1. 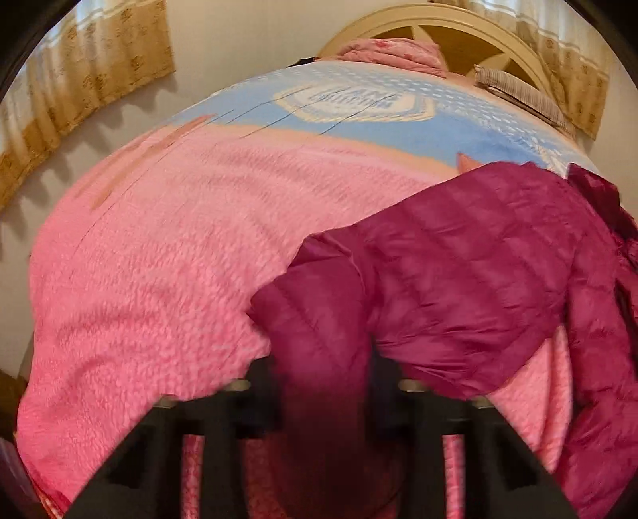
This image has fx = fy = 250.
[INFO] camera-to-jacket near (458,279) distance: 13.8 centimetres
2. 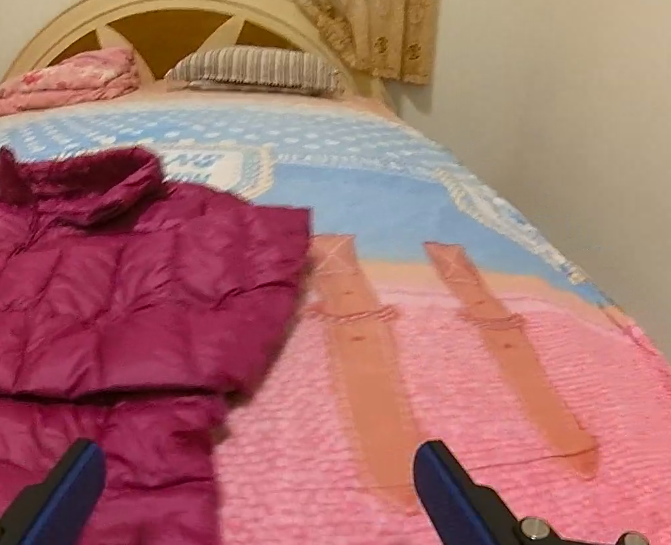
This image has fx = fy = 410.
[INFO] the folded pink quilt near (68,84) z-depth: 111.1 centimetres
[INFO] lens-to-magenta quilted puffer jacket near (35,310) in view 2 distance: 19.2 centimetres
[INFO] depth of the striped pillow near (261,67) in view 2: 133.0 centimetres
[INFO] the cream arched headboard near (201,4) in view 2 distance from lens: 141.0 centimetres
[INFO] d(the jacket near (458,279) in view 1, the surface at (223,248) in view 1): 16.3 centimetres
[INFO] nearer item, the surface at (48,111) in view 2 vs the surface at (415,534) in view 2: the surface at (415,534) in view 2
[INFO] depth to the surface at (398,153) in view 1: 25.3 centimetres
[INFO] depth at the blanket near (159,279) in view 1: 15.4 centimetres
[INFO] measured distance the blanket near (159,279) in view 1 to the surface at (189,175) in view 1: 14.2 centimetres
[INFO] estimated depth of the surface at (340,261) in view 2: 34.7 centimetres
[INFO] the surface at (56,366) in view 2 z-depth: 16.0 centimetres
